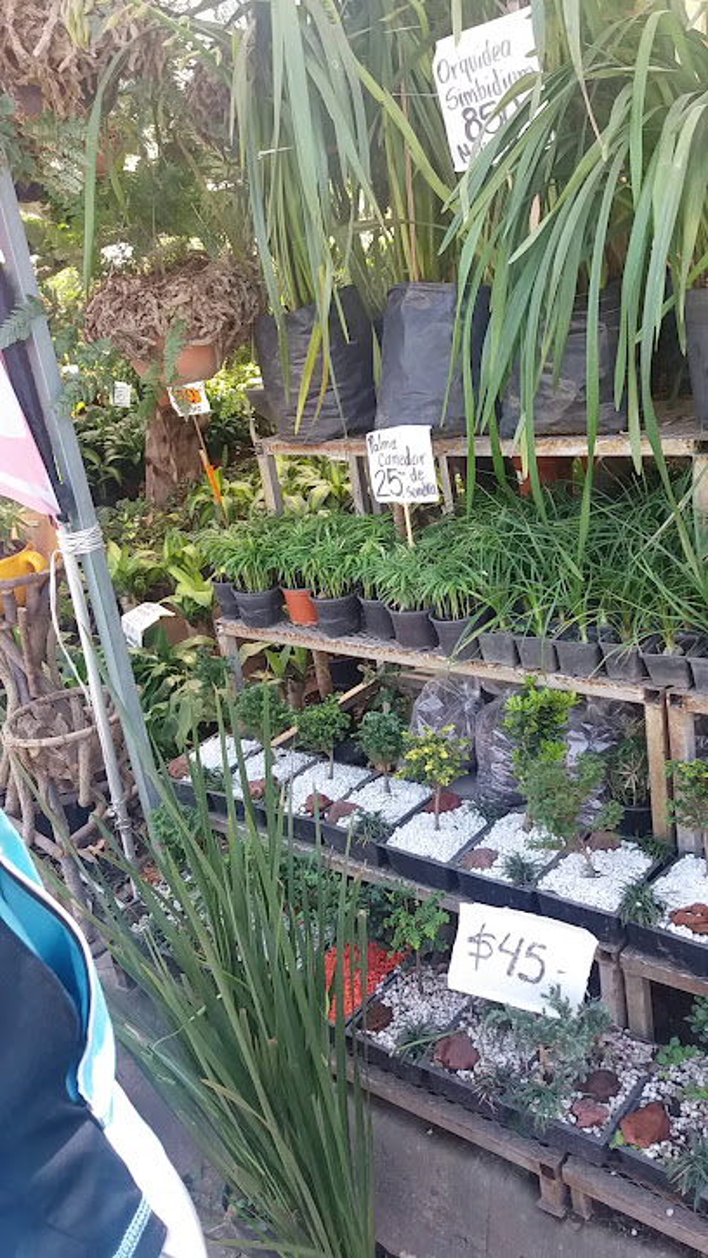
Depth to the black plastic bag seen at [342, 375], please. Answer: About 2.98 m
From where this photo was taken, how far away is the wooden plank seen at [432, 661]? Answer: About 2.89 m
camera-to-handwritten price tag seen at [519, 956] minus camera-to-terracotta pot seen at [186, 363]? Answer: About -0.59 m
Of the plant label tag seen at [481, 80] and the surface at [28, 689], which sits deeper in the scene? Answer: The surface at [28, 689]
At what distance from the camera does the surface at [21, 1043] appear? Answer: About 1.60 m
